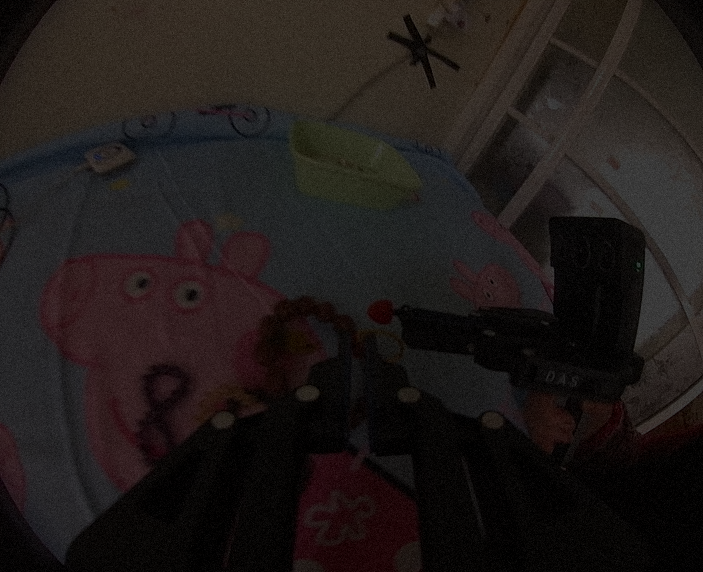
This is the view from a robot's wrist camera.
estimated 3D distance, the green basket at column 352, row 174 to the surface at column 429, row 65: 16.0 in
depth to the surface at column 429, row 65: 17.0 in
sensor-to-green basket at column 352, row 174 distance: 11.2 in
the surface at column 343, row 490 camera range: 5.1 in
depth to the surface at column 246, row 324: 7.1 in
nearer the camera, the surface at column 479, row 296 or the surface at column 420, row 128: The surface at column 479, row 296
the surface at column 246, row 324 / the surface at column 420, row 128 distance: 24.5 in
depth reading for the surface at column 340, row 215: 12.2 in
